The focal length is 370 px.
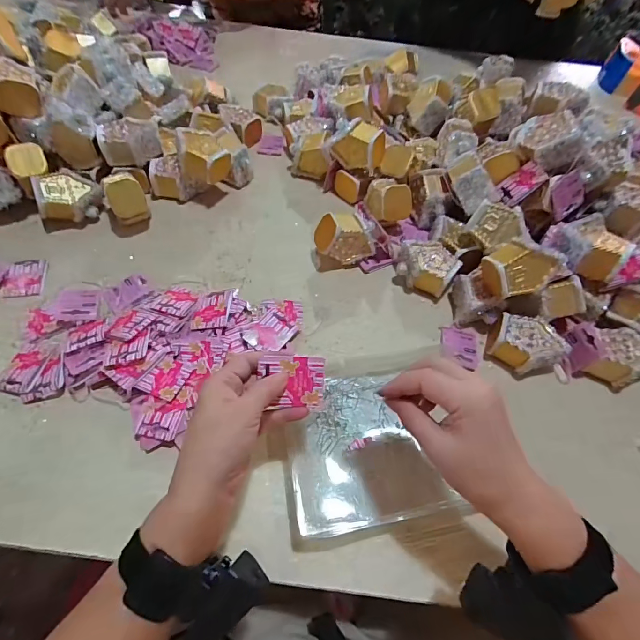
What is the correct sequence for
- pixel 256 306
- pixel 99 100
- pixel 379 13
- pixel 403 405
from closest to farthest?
1. pixel 403 405
2. pixel 256 306
3. pixel 99 100
4. pixel 379 13

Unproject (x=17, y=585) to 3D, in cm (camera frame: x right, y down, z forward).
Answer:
(-40.1, 35.3, 49.7)

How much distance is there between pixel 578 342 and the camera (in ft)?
1.520

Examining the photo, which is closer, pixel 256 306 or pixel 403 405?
pixel 403 405

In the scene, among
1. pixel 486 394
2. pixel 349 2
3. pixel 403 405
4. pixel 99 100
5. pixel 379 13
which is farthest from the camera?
pixel 349 2

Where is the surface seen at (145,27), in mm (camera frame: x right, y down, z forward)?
(-383, -642, 824)

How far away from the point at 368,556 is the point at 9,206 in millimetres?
660

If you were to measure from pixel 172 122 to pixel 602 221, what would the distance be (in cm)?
69.8

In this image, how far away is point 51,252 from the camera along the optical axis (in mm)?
522

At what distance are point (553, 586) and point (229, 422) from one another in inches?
9.65

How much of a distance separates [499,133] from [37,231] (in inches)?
29.41

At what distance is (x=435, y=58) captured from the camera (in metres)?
1.023

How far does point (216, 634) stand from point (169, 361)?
260 mm

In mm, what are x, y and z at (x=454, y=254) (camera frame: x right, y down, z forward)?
(186, -90, 517)

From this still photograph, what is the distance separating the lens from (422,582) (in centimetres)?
35.1

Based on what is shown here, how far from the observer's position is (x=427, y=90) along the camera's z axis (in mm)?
639

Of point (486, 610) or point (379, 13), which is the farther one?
point (379, 13)

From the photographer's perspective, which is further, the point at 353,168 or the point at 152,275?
the point at 353,168

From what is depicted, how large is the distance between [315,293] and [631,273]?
0.403m

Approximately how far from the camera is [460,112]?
618mm

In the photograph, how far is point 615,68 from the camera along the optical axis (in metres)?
0.895

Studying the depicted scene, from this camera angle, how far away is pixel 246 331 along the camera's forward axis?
1.529ft

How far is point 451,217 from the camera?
570mm
